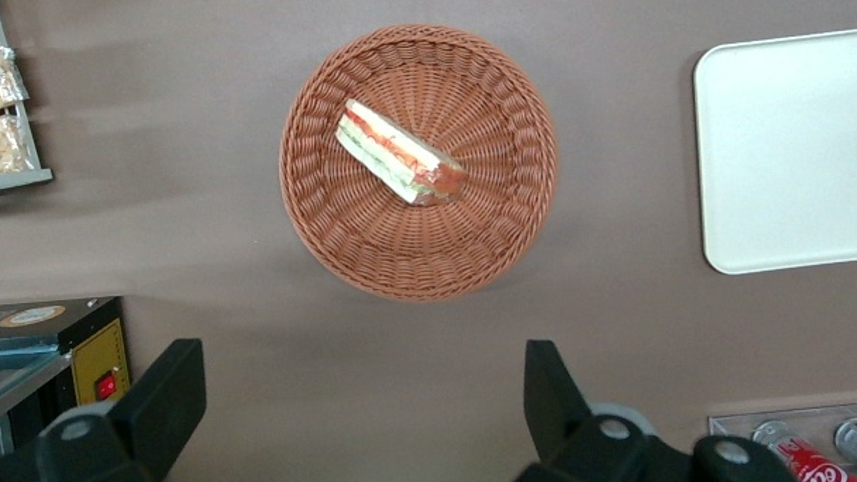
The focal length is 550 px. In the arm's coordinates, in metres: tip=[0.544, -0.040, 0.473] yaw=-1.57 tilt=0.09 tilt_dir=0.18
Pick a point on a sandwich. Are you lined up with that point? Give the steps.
Sandwich: at (395, 152)
Where the gripper would land: (403, 187)
Gap right in the picture ≈ -0.005 m
Gap up in the picture ≈ 0.044 m
Picture right, in the arm's axes = (cos(yaw), sin(yaw)) = (cos(-1.57), sin(-1.57)) = (0.001, -1.000)
Picture up, in the arm's axes = (-sin(yaw), cos(yaw)) = (1.000, 0.001)
Move = gap right * picture right + gap up * picture up = -0.005 * (0.001, -1.000) + 0.044 * (1.000, 0.001) = (0.044, 0.005) m
Target = tip + move = (0.544, -0.040) + (0.044, 0.005) = (0.588, -0.035) m
Length of the move = sqrt(0.044^2 + 0.005^2) = 0.044 m
Lined up (within 0.02 m)? 0.044 >= 0.02, so no
